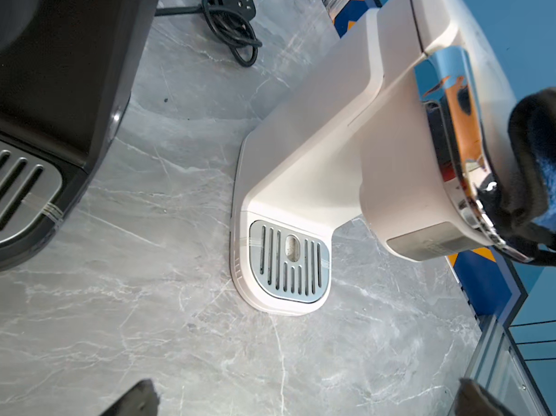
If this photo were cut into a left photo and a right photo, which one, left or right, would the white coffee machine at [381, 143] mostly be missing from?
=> left
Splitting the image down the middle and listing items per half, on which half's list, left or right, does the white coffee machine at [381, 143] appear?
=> right
